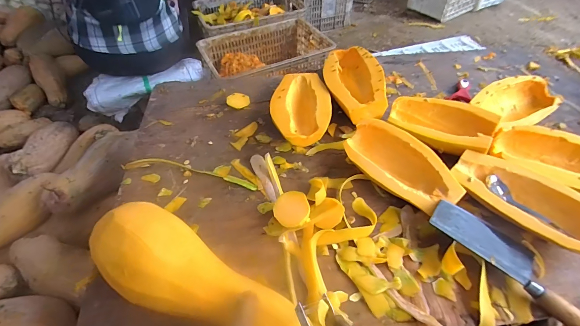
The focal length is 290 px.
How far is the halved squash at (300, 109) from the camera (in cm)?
72.5
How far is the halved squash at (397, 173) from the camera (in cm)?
59.8
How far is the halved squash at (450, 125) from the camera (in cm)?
66.9
